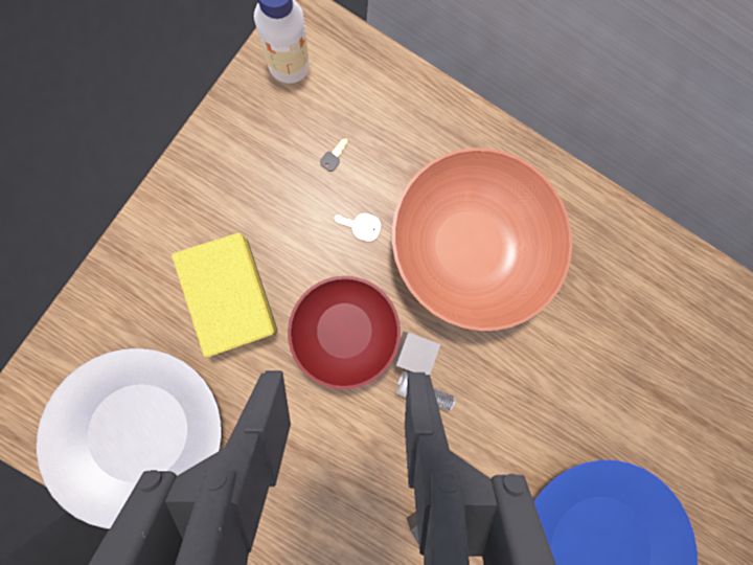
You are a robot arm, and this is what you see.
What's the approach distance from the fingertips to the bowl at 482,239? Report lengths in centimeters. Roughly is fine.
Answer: ~29 cm
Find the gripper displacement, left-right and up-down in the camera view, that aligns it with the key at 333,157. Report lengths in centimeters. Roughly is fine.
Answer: left: 4 cm; up: 1 cm
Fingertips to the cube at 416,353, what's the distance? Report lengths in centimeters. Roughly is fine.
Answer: ~25 cm
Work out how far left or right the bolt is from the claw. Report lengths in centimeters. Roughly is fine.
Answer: right: 7 cm
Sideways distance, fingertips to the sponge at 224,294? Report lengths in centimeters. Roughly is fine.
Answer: left: 14 cm
